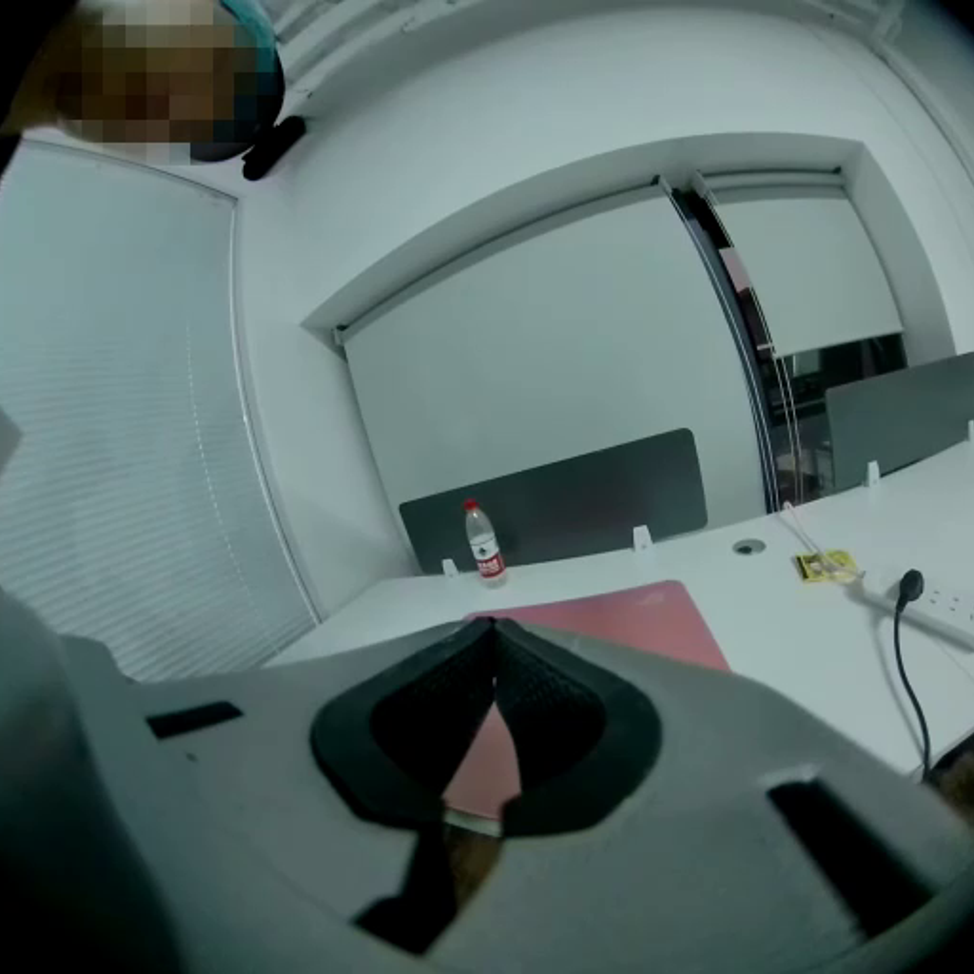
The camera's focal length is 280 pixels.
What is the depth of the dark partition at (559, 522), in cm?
72.8
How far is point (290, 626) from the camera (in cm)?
70.0
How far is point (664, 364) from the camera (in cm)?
70.8
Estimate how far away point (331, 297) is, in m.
0.88
